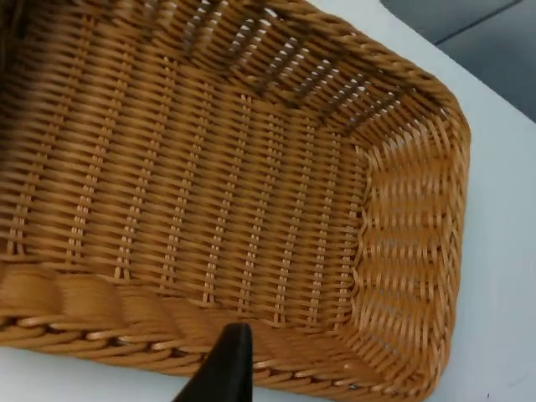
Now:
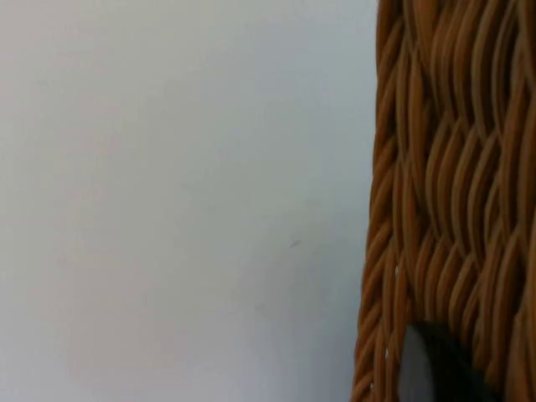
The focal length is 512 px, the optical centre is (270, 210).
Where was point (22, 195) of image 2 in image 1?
out of view
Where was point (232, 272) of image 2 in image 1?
out of view
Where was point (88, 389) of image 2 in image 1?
out of view
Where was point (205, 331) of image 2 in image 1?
out of view
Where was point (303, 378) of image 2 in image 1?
out of view
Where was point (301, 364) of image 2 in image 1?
out of view
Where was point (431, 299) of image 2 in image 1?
moved
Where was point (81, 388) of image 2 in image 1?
out of view
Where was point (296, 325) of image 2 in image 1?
out of view
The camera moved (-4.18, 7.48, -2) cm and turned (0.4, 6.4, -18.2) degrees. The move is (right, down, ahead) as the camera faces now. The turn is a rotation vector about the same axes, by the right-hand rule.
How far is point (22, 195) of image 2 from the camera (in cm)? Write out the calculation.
In image 1: out of view, so can't triangulate
Estimated depth: about 25.2 cm
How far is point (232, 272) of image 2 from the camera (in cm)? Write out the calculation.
In image 1: out of view, so can't triangulate
Estimated depth: about 33.0 cm
